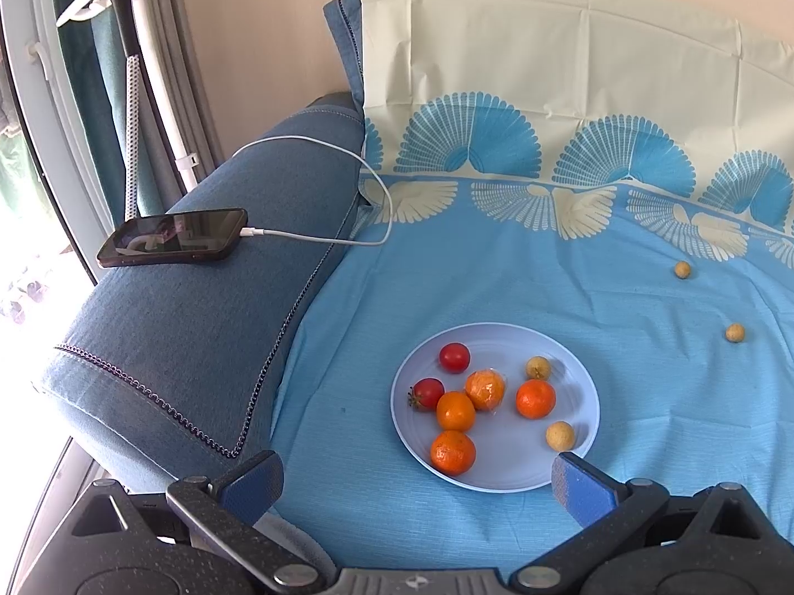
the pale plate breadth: 0.197 metres
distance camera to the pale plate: 0.355 metres
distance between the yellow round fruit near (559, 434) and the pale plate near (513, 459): 0.047 metres
